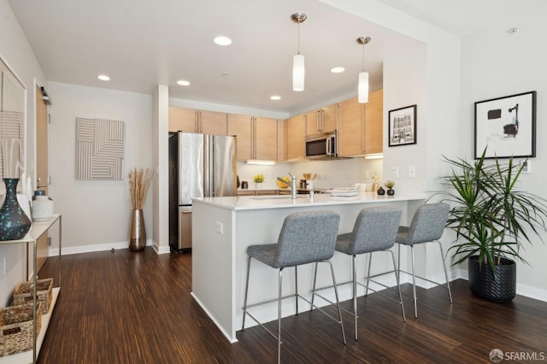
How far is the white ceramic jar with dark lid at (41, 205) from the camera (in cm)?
240.6
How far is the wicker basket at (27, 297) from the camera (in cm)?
245.2
